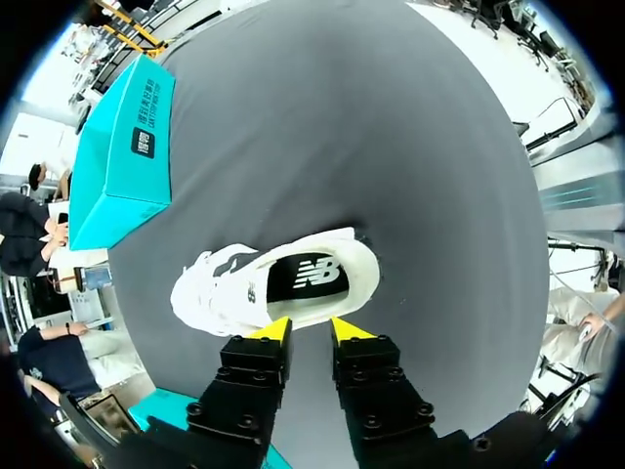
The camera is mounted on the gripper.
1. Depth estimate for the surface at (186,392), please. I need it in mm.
312 millimeters
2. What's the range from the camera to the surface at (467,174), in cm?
22.4 centimeters
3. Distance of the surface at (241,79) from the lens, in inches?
11.0 inches
